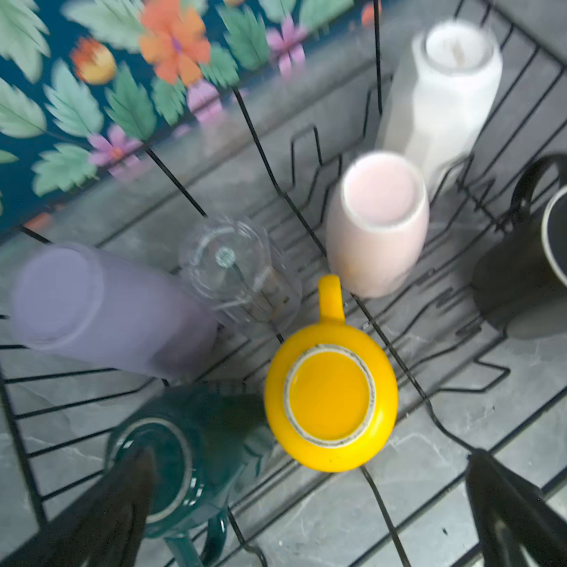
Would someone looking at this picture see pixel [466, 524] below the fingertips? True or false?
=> True.
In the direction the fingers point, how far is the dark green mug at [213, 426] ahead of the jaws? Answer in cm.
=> The dark green mug at [213, 426]: 6.8 centimetres.
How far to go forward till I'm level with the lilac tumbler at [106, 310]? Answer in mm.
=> That'd be 96 millimetres.
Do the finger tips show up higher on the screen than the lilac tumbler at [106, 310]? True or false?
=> False.
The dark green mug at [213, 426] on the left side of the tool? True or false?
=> True
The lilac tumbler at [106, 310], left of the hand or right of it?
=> Left.
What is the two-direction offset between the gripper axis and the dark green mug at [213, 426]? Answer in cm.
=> Shift 5.4 centimetres to the left and 6.0 centimetres down.
